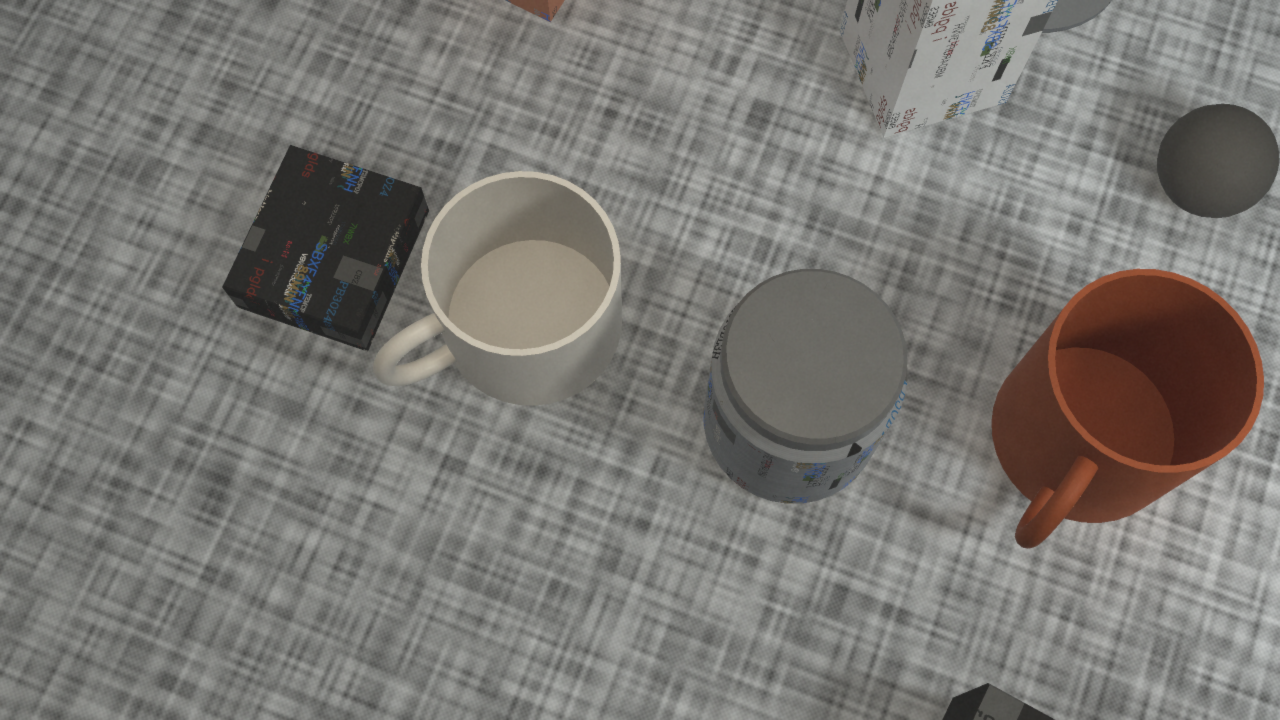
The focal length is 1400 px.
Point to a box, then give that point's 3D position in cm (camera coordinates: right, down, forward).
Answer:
(327,247), at (-15.3, -5.5, 68.6)

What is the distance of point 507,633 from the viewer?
656mm

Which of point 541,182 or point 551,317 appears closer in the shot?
point 541,182

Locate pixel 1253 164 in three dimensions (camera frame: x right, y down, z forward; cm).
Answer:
(29.5, -9.4, 67.6)

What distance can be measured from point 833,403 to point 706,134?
0.695ft

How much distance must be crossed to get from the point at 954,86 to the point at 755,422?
232mm

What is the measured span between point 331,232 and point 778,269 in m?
0.224

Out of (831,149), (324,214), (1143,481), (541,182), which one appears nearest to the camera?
(1143,481)

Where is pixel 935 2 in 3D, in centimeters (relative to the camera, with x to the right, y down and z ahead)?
(13.0, -15.7, 61.8)

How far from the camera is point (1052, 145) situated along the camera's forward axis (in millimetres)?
737

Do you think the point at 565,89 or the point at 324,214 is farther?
the point at 565,89

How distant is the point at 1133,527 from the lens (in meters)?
0.673

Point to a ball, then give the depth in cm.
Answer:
[1218,160], 67.7 cm

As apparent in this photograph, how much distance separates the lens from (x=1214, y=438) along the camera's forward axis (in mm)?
623

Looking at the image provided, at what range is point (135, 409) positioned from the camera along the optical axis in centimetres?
69.0

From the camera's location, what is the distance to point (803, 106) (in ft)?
2.442

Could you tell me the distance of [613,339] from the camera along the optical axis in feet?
2.228

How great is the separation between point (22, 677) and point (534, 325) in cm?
28.9

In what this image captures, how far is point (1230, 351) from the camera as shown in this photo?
61.3 centimetres
